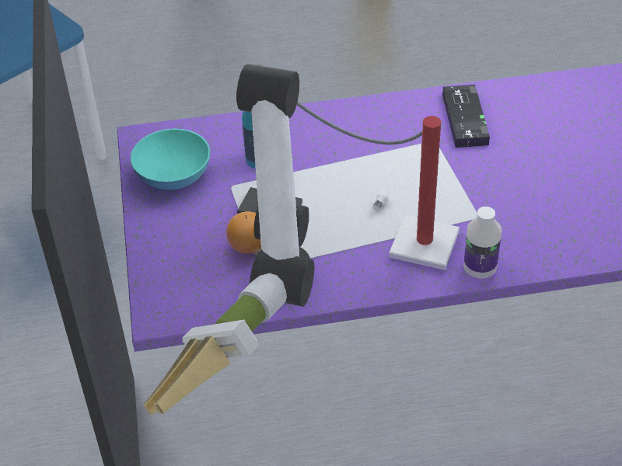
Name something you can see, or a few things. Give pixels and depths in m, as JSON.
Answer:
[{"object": "box", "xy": [466, 116], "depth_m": 2.249}, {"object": "bottle", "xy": [482, 244], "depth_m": 1.919}]

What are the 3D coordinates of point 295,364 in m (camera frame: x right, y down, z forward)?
(-0.040, 0.333, 2.898)

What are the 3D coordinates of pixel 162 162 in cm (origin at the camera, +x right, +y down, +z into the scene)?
(-28.6, -13.5, 220.4)

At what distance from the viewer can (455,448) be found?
106.67 inches

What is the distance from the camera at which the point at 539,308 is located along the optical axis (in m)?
3.004

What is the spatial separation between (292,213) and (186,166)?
0.612 metres

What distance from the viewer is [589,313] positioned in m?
2.988

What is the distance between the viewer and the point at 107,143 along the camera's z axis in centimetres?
351.7

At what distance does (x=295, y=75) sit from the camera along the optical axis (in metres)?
1.666

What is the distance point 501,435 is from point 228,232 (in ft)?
3.479

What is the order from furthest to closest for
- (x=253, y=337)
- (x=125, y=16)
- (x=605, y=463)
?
1. (x=125, y=16)
2. (x=605, y=463)
3. (x=253, y=337)

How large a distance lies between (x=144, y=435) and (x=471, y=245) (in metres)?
1.163

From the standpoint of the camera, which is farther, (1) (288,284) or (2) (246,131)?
(2) (246,131)

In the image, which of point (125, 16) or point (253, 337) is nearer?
point (253, 337)

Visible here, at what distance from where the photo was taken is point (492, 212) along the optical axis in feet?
6.256

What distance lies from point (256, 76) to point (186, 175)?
0.559m

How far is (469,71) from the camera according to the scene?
12.197 feet

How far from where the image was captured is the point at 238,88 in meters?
1.658
